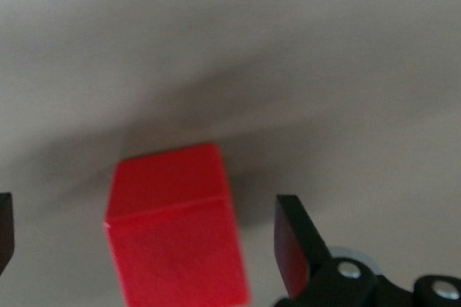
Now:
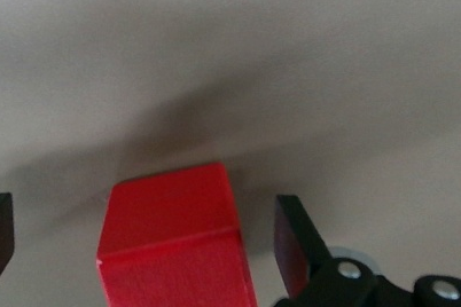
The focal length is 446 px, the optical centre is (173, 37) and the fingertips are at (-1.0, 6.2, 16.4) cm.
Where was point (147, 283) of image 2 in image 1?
[149, 244]
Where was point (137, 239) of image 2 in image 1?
[140, 206]
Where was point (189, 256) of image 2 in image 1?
[186, 220]
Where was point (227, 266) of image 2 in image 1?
[219, 230]
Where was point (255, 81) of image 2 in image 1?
[251, 69]
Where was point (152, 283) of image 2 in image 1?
[153, 244]
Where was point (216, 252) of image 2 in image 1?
[209, 218]
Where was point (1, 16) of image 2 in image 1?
[18, 10]
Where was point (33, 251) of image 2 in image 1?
[46, 222]
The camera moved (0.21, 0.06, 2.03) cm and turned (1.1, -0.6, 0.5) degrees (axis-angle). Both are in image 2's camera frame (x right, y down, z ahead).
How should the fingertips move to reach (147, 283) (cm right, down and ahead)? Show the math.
Same point in image 1: (149, 244)
Lens distortion: small
With the camera's turn undone = (149, 244) rotated by (-1.1, 0.6, -0.5) degrees = (155, 255)
Parallax in y = 255 - 283 = -28 px
Pixels from centre = 255 - 37 = 218 px
Depth = (focal length * move down - pixels from centre * move ahead) / parallax = (446 * 0.06 - 218 * 2.03) / (-28) = (26.76 - 442.54) / (-28) = -415.78 / (-28) = 14.8 cm
Right of the camera = (x - centre x) * depth / focal length = (147 - 173) * 14.8 / 446 = -0.9 cm
Down from the camera = (y - centre y) * depth / focal length = (283 - 37) * 14.8 / 446 = 8.2 cm
Offset = (right, down, depth) - fingertips = (-0.9, 8.2, 14.8) - (-1.0, 6.2, 16.4) = (0.1, 2.0, -1.6) cm
Between the fingers? no
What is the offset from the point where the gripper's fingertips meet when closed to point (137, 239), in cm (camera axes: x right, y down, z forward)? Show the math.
Same point in image 1: (140, 206)
Lens distortion: small
With the camera's turn undone = (140, 206) rotated by (-1.1, 0.6, -0.5) degrees = (146, 216)
Parallax in y = 216 - 239 = -23 px
Pixels from centre = 216 - 37 = 179 px
Depth = (focal length * move down - pixels from centre * move ahead) / parallax = (446 * 0.06 - 179 * 2.03) / (-23) = (26.76 - 363.37) / (-23) = -336.61 / (-23) = 14.6 cm
Right of the camera = (x - centre x) * depth / focal length = (137 - 173) * 14.6 / 446 = -1.2 cm
Down from the camera = (y - centre y) * depth / focal length = (239 - 37) * 14.6 / 446 = 6.6 cm
Offset = (right, down, depth) - fingertips = (-1.2, 6.6, 14.6) - (-1.0, 6.2, 16.4) = (-0.2, 0.4, -1.8) cm
Between the fingers? yes
